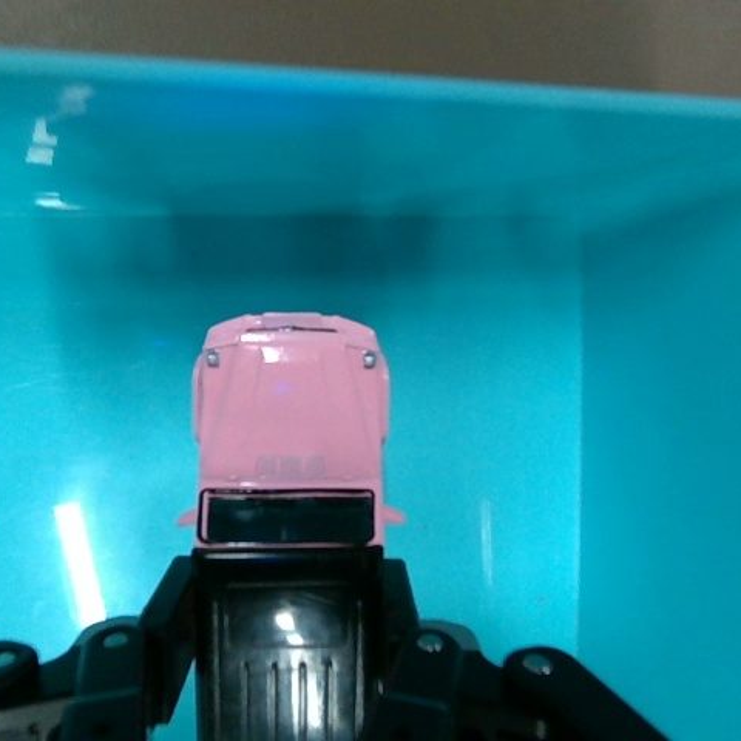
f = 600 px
**From the camera, how far is the pink jeep toy at 290,386, in cm? Use a full sentence.**
The camera's distance to the pink jeep toy at 290,386 comes out to 15.8 cm.

**Does the pink jeep toy at 290,386 surpass 8 cm in width?**
no

